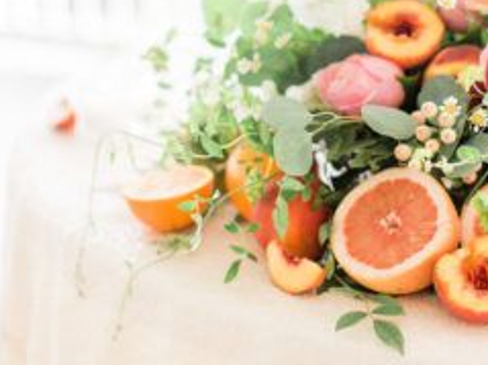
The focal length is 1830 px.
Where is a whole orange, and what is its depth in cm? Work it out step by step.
Pixel: (241, 176)
Opposite edges: (239, 213), (252, 145)
Apparent span = √((252 − 239)² + (213 − 145)²) = 69 px
Physical span ≈ 6.0 cm
Distance = focal length × physical span ÷ apparent span = 1830 × 6.0 ÷ 69 = 159.1 cm
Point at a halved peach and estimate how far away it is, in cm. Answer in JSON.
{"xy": [484, 278], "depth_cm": 145.2}
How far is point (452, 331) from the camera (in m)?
1.452
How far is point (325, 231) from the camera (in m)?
1.514
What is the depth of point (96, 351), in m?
1.564
